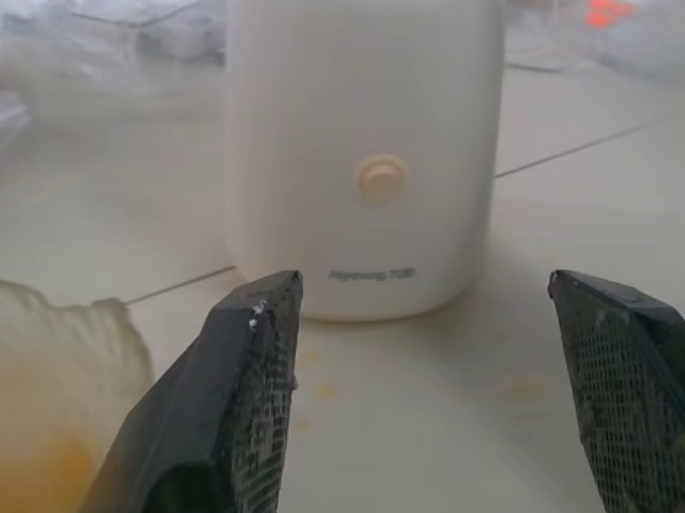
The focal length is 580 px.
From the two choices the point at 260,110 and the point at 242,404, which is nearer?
the point at 242,404

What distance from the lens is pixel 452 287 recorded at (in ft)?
0.885

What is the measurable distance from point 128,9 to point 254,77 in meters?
0.321

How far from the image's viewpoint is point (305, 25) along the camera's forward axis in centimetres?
20.3

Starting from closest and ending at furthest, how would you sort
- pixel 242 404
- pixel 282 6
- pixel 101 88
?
1. pixel 242 404
2. pixel 282 6
3. pixel 101 88

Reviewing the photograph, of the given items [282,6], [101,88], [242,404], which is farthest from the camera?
[101,88]

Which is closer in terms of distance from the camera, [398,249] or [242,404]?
[242,404]

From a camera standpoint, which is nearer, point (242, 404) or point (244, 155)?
point (242, 404)

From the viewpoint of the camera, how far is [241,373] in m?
0.068

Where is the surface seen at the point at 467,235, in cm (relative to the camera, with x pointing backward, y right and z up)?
(-26.3, 5.7, 1.0)

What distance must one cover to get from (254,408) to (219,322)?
0.013m

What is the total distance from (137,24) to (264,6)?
0.311 meters

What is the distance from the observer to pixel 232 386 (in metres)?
0.066

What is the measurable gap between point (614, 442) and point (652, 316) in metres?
0.019

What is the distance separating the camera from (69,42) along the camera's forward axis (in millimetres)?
447

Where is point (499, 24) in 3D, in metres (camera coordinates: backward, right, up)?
(-0.228, 0.064, 0.095)

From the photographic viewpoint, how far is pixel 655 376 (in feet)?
0.220

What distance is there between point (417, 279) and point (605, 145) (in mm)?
254

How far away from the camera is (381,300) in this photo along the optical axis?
0.255 metres

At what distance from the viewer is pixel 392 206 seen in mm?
232

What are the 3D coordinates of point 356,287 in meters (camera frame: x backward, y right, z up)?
(-0.252, 0.006, -0.014)

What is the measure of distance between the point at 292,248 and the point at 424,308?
2.64 inches

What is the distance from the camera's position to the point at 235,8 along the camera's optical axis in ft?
0.756
